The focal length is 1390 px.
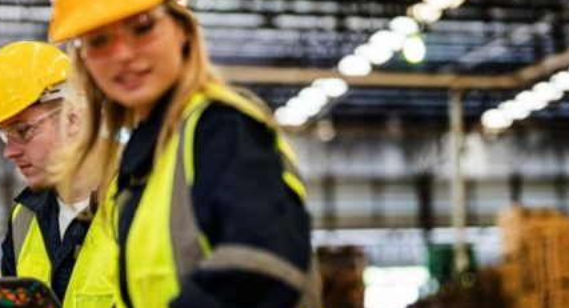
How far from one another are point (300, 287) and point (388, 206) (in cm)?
3089

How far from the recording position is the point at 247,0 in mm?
21834

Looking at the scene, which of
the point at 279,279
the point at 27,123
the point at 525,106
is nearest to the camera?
the point at 279,279

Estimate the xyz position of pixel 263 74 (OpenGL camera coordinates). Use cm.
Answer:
(-33, 126, -2185)

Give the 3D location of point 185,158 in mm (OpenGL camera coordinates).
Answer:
(-211, -9, -2975)

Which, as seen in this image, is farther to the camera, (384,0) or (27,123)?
(384,0)

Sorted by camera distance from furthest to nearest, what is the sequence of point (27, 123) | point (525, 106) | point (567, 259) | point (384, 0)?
point (525, 106) > point (384, 0) > point (567, 259) > point (27, 123)

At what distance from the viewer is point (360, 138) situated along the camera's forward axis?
33.2 meters

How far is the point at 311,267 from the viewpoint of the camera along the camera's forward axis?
9.58 ft

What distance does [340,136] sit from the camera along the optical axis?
109 ft

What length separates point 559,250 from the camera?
17.3 metres

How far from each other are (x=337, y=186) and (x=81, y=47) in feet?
97.8

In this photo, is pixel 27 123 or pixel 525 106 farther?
pixel 525 106

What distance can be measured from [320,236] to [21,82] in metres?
28.2

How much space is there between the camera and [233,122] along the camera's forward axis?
295 centimetres

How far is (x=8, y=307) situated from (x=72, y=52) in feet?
2.78

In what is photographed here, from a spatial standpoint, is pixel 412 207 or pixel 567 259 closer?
pixel 567 259

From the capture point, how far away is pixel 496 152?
34391 mm

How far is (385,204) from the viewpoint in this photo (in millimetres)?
33555

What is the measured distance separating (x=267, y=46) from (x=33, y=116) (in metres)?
20.2

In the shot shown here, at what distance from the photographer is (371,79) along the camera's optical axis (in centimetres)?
2260

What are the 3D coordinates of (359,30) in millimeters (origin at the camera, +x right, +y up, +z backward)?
(1265, 2099, -23501)

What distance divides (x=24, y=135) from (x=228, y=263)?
2.42 meters
